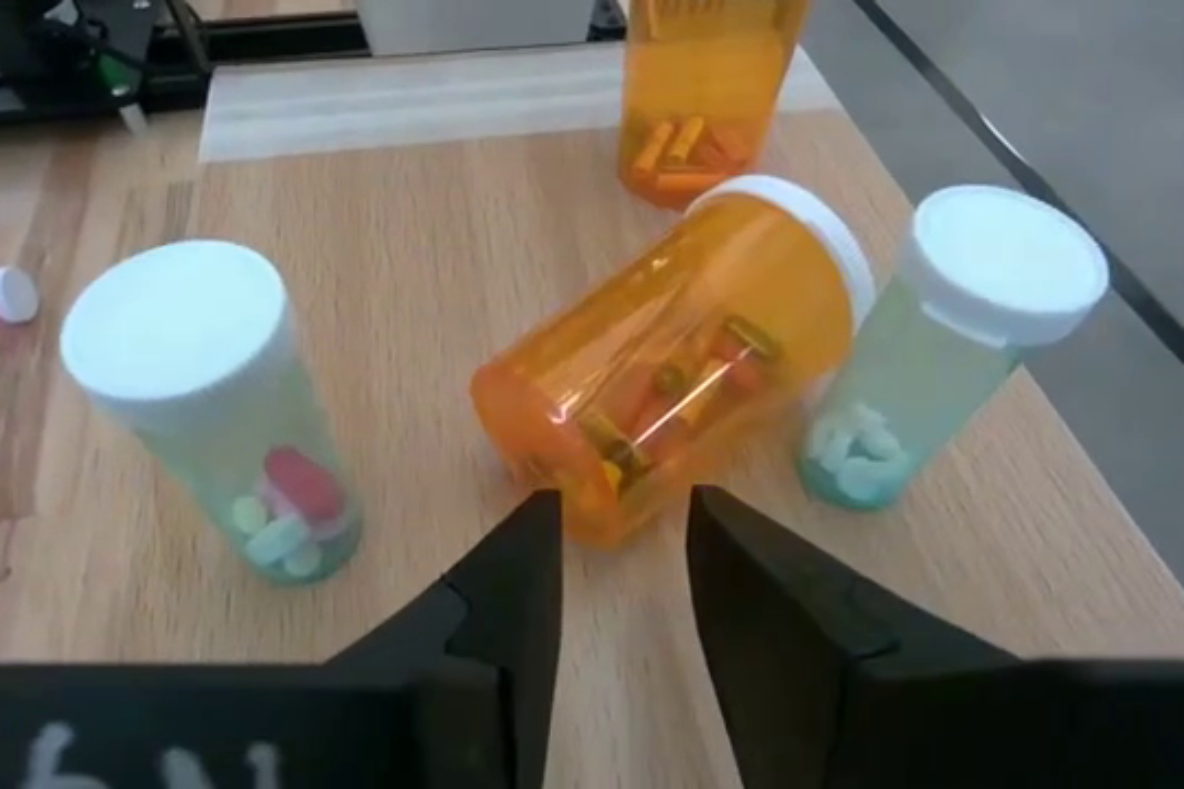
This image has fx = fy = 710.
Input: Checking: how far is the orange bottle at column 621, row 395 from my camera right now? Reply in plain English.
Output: Maybe 12.3 centimetres.
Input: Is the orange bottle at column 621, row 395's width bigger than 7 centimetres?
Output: No.
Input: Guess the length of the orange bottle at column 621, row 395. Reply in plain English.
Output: It's 7.6 centimetres long.
